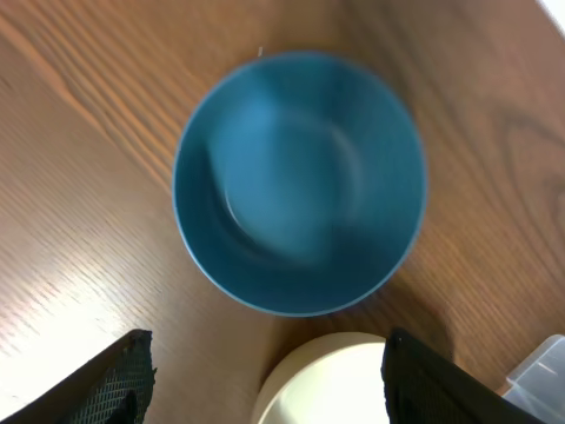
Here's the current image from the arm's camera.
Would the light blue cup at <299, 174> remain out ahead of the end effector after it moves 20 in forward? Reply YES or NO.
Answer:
NO
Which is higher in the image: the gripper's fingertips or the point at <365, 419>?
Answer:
the gripper's fingertips
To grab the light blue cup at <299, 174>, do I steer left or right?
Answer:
right
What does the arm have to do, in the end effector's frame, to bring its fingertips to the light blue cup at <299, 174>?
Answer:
right 1.3 in, down 1.4 in, forward 8.6 in
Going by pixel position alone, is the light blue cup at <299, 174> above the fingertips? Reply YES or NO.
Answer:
YES
